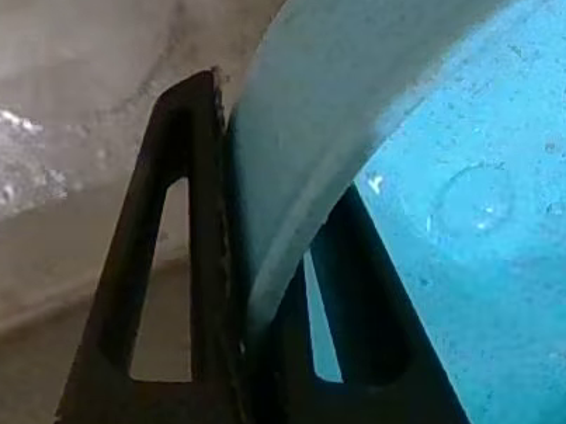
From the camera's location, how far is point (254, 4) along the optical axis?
0.526 m

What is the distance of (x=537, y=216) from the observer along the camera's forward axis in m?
0.165

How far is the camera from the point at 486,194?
16.2 centimetres

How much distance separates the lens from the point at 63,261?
1.497 ft

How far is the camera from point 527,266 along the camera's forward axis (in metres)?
0.168

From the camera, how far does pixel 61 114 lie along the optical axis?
1.522 feet

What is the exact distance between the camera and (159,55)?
496mm

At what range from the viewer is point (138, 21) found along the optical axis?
488 millimetres
